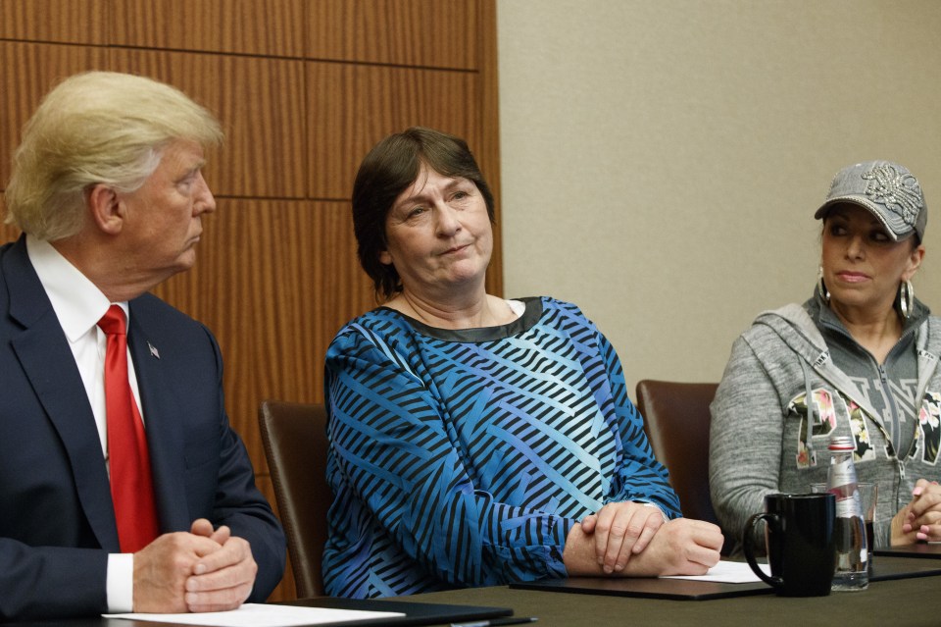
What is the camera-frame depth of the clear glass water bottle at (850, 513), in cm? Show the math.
Opposite edges: (843, 436), (851, 591)
Actual span across the view ≈ 18.8 cm
Span in the image = √((851 − 843)² + (591 − 436)²) = 155 px
Focal length ≈ 2580 px
Depth = focal length × actual span / span in the image = 2580 × 18.8 / 155 = 312.9 cm
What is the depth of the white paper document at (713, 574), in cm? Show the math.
Opposite edges: (661, 576), (757, 576)
Actual span across the view ≈ 12.1 cm
Span in the image = 757 − 661 = 96 px
Depth = focal length × actual span / span in the image = 2580 × 12.1 / 96 = 325.2 cm
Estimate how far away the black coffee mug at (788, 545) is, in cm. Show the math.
Opposite edges: (789, 494), (789, 597)
Actual span across the view ≈ 12.2 cm
Span in the image = 597 − 494 = 103 px
Depth = focal length × actual span / span in the image = 2580 × 12.2 / 103 = 305.6 cm
